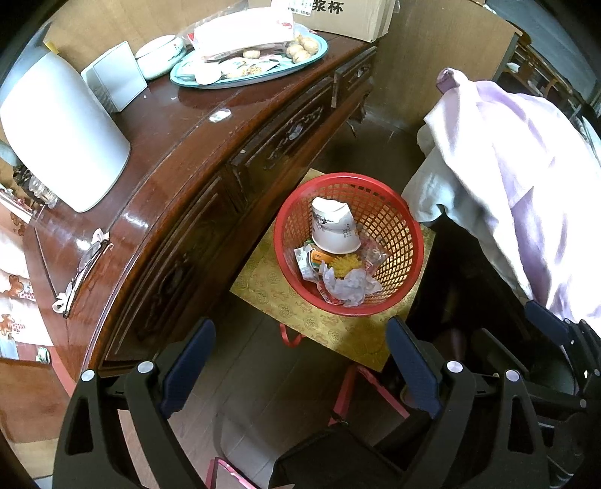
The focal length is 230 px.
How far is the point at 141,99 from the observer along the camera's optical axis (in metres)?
0.309

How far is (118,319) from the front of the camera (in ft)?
0.695

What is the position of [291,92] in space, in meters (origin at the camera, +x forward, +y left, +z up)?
(0.301, 0.016, 0.259)

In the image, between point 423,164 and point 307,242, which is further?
point 307,242

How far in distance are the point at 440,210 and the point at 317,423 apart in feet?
2.004

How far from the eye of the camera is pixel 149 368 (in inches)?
2.41

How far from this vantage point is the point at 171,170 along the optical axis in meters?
0.241

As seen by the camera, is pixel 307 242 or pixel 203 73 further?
pixel 307 242

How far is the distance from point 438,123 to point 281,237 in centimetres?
24.4

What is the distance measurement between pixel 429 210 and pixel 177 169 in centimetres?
31.7

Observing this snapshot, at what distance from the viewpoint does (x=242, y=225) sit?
1.401 feet

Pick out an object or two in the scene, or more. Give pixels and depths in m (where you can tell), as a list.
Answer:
- yellow cushion [263, 289]: 0.466 m
- red basket [390, 188]
- paper cup [334, 229]: 0.348 m

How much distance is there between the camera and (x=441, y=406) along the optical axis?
51mm

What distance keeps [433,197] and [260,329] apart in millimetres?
541

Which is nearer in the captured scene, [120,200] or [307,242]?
[120,200]

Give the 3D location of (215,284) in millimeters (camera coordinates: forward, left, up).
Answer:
(435, 172, -55)

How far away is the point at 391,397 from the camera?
508 mm

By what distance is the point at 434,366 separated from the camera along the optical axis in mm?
68
